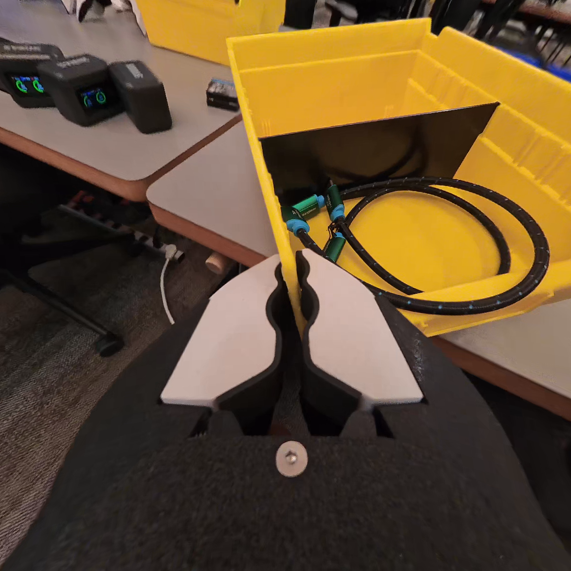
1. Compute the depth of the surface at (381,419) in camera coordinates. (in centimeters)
The distance from the camera to the surface at (381,419) is 6.0 centimeters.
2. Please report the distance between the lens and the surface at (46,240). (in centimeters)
Seen from the camera, the surface at (46,240) lies at a depth of 104.8 centimeters.
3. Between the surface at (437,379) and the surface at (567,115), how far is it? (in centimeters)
Between the surface at (567,115) and the surface at (437,379), the distance is 22.3 centimeters.
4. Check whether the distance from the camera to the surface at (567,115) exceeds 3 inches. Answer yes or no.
Yes
